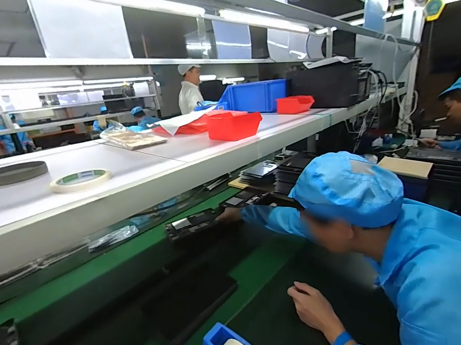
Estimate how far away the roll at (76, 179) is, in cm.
44.3
